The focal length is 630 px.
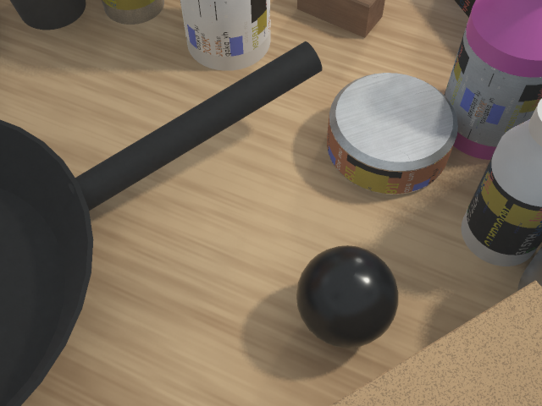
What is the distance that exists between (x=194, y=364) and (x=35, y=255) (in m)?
0.125

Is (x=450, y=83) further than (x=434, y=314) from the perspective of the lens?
Yes

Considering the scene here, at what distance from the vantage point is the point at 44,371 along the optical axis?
31.7 centimetres

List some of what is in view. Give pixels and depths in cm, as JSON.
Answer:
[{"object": "can", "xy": [390, 133], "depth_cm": 41.0}, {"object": "ball", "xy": [347, 296], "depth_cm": 32.8}]

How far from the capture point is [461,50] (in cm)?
40.1

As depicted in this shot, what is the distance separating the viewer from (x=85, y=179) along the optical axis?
380 millimetres

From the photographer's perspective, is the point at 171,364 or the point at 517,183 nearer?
the point at 517,183

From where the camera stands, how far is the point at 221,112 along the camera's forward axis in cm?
38.9

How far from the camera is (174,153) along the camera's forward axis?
15.31 inches

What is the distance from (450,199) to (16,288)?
28.3 centimetres

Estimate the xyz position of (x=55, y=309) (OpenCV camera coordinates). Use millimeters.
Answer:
(-129, 64, 379)

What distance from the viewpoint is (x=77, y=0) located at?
511mm

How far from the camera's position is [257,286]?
391 millimetres

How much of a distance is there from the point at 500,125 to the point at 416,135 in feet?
0.183

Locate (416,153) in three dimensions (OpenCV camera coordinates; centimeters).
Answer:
(9.2, -3.1, 40.1)

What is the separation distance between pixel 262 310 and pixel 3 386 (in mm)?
151

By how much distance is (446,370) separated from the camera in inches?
11.43

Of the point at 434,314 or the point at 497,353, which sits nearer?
the point at 497,353
